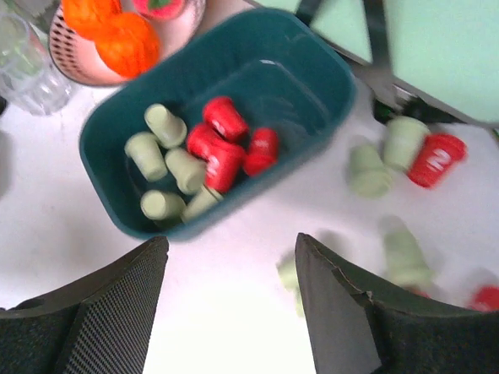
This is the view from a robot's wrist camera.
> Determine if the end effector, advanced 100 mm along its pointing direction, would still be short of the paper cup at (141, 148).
Yes.
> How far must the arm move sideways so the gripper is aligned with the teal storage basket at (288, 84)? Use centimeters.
Estimate: 7 cm to the right.
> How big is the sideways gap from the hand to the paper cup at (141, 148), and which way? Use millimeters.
Close to 86 mm to the left.
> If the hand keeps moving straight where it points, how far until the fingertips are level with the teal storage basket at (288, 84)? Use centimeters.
About 25 cm along the axis.
